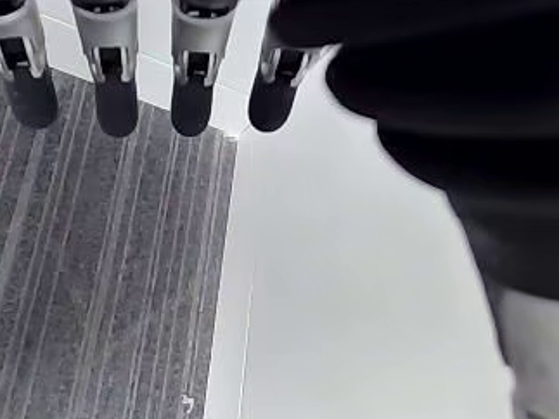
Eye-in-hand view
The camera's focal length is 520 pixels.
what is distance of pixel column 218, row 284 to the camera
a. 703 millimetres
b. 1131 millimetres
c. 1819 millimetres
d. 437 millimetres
a.
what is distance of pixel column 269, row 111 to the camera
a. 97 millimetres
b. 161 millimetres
b.
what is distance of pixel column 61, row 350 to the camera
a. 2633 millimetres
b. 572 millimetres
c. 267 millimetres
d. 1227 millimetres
b.
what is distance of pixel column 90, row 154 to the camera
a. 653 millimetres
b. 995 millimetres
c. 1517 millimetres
a.
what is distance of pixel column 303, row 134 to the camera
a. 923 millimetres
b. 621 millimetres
b.
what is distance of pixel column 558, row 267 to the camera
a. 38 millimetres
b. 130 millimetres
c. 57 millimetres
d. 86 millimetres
d.
